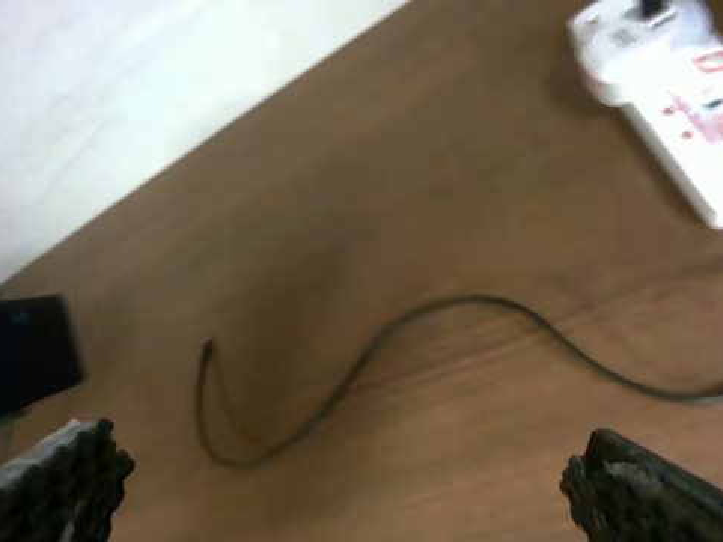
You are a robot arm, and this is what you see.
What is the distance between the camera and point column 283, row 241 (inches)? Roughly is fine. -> 19 inches.
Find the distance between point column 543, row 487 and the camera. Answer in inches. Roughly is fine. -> 11 inches.
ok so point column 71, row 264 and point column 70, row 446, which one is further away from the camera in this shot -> Point column 71, row 264.
